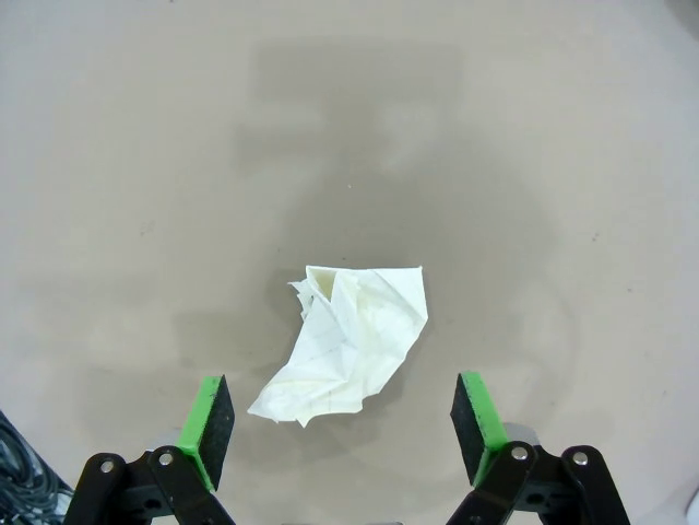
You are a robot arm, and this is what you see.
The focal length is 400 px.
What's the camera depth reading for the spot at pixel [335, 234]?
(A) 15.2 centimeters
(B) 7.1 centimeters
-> A
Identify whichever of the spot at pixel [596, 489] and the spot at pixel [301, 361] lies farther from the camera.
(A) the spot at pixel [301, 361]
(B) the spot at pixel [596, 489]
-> A
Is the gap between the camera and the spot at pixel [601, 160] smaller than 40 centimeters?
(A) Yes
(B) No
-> A
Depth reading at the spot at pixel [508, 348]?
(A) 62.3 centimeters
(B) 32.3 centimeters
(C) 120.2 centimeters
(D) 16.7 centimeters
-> D
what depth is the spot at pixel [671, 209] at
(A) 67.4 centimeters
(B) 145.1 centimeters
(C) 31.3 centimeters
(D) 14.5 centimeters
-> D
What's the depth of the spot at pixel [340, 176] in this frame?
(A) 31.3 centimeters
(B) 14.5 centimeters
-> B
